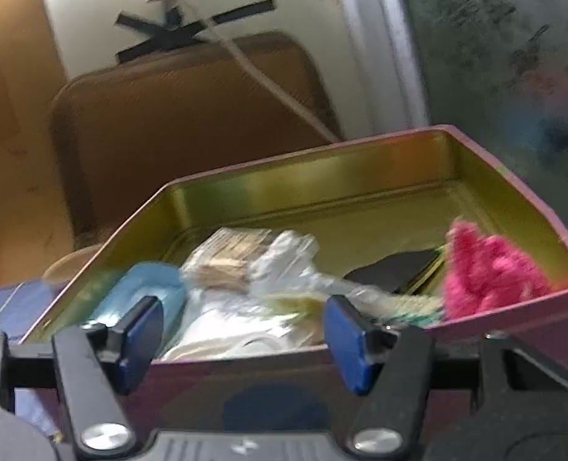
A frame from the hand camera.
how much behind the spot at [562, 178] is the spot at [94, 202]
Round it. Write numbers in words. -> Seventeen centimetres.
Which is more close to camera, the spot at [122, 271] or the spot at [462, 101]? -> The spot at [122, 271].
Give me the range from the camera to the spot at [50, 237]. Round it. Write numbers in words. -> Fifty-nine centimetres.
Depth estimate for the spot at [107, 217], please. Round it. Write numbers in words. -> Fifty-seven centimetres.
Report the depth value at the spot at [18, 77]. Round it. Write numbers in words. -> Fifty-two centimetres.
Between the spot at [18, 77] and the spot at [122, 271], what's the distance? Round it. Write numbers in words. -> Thirty-six centimetres.
